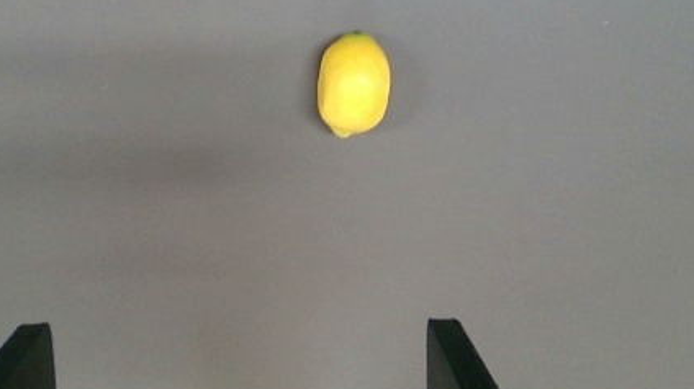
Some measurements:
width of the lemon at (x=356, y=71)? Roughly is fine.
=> It's about 6 centimetres across.
